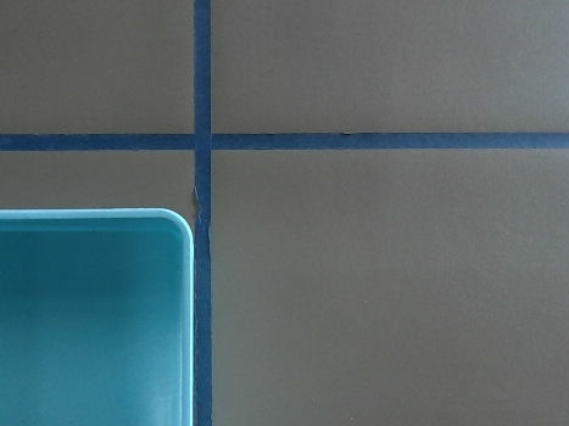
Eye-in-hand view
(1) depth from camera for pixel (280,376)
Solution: approx. 35.3 cm
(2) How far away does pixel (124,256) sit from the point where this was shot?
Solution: approx. 34.0 cm
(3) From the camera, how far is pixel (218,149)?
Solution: approx. 35.1 cm
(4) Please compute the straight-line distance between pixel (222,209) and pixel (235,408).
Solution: approx. 12.4 cm
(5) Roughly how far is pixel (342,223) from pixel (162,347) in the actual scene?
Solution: approx. 13.6 cm
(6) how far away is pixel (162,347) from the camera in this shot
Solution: approx. 34.1 cm
